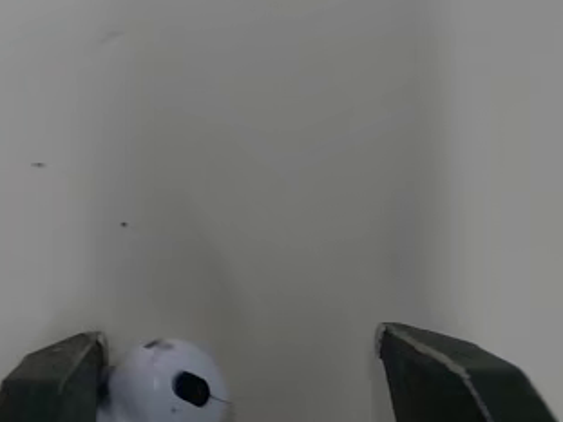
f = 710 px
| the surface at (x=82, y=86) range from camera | 4 inches |
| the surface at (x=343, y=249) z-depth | 4 inches |
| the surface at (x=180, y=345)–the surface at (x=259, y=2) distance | 2 inches |
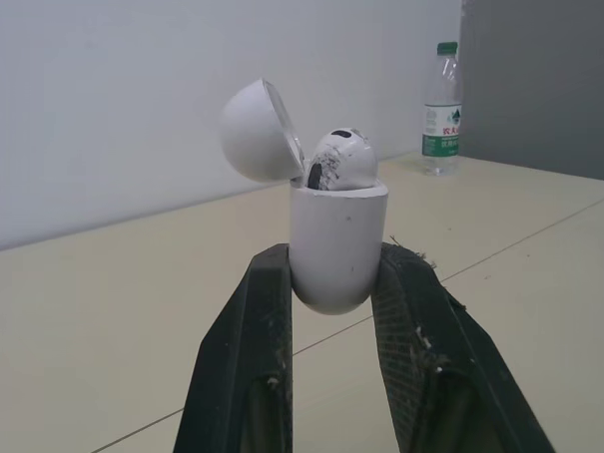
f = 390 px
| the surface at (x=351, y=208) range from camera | 3 inches |
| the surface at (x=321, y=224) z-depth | 3 inches |
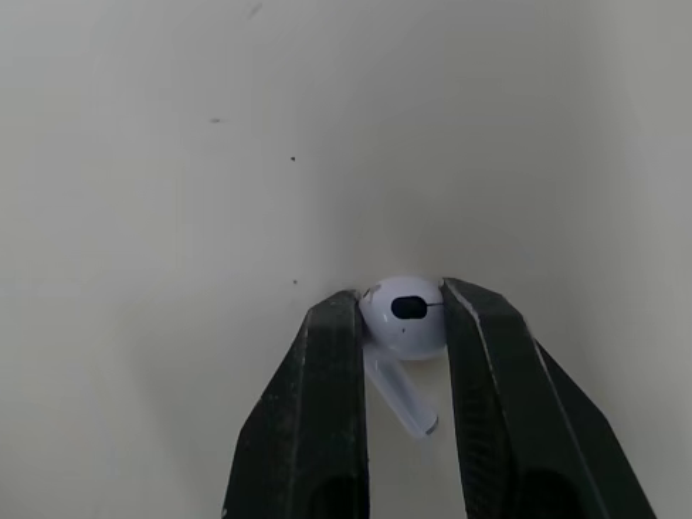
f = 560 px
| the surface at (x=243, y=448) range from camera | 3 inches |
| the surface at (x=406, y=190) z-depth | 4 inches |
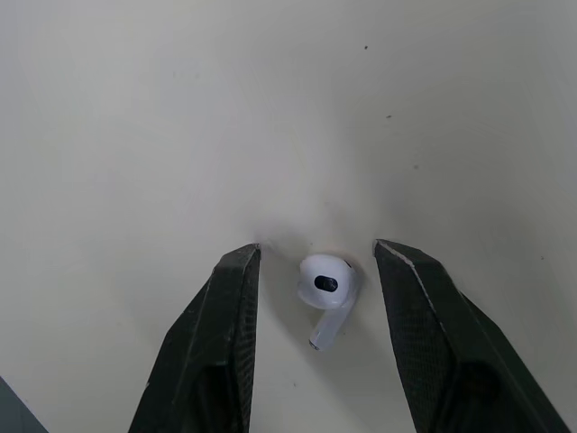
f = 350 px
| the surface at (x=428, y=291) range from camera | 3 inches |
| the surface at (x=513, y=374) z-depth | 2 inches |
